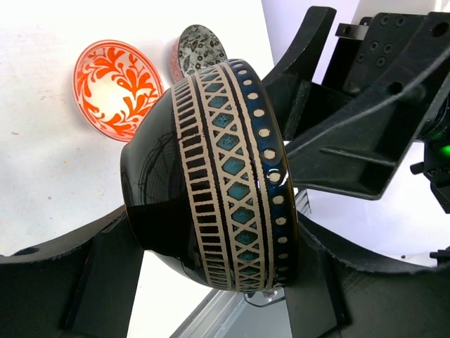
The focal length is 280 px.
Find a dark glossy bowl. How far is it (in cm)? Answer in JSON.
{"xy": [208, 191], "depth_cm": 8.9}
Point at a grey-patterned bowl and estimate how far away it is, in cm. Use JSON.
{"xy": [197, 49], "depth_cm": 46.0}
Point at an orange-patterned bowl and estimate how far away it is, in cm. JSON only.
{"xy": [117, 86], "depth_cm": 35.3}
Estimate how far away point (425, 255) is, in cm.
69.4
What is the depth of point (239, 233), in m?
0.091
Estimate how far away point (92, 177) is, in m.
0.342
